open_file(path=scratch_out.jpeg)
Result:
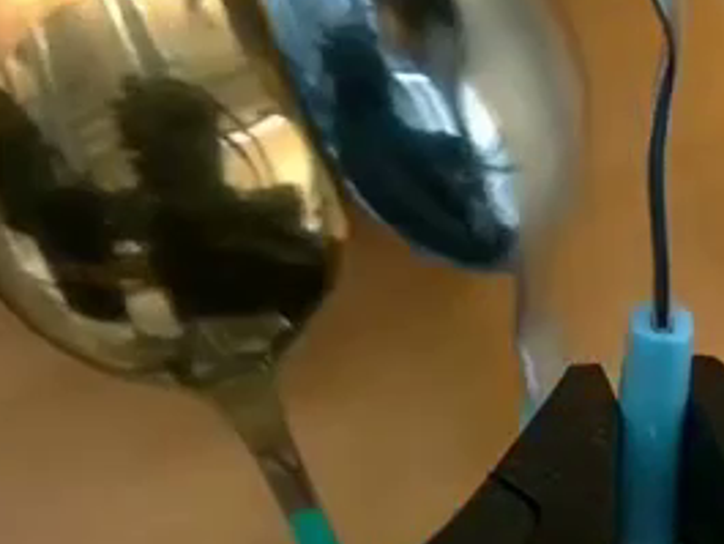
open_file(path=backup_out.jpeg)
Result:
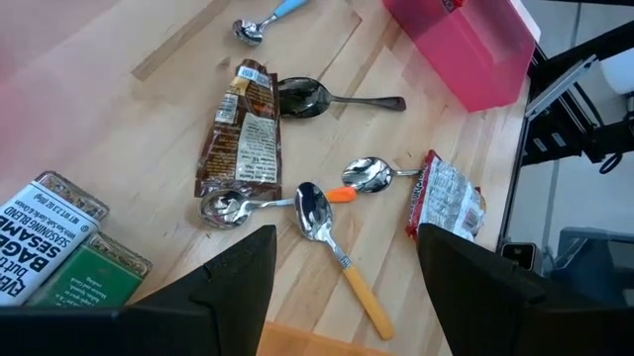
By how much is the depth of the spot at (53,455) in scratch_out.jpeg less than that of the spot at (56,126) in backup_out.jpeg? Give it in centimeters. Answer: 9.9 cm
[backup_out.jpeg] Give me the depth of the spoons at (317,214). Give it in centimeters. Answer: Approx. 30.4 cm
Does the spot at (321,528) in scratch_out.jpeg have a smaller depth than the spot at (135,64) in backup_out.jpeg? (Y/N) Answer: Y
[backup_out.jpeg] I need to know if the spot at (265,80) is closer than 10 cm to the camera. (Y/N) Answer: N
